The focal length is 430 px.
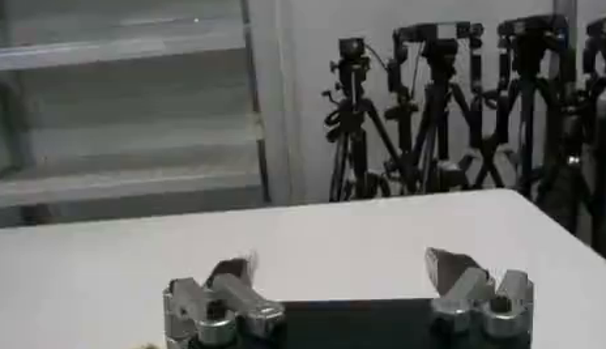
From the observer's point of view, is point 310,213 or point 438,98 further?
point 438,98

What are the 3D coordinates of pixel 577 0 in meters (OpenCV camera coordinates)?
(1.028, -0.650, 1.531)

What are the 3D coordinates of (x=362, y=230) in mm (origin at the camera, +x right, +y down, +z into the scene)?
(81, 76, 583)

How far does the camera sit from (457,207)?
0.62 m

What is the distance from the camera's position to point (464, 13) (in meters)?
1.59

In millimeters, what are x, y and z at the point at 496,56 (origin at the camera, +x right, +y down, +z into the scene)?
(742, -449, 1597)

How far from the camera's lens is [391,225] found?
59.2 centimetres

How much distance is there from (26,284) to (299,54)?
1.27m

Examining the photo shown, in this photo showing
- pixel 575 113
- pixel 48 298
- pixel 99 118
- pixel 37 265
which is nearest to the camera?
pixel 48 298

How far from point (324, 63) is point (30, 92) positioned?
40.58 inches

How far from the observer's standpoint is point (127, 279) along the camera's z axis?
20.77 inches

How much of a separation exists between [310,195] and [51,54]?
0.98 meters

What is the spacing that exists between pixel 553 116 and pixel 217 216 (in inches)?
38.43

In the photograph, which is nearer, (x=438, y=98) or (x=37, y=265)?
(x=37, y=265)

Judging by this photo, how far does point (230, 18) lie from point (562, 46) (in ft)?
3.39

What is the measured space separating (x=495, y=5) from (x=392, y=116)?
0.76 m

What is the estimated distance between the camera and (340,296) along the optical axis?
0.44 m

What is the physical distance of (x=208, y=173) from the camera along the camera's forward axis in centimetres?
120.8

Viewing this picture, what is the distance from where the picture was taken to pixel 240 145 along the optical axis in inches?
58.61

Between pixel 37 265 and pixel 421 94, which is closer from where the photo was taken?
pixel 37 265

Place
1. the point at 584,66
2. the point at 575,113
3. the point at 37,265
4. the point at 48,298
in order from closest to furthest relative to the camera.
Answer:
the point at 48,298
the point at 37,265
the point at 575,113
the point at 584,66

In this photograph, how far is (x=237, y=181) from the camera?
1152 millimetres

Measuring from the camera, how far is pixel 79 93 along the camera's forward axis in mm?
1536
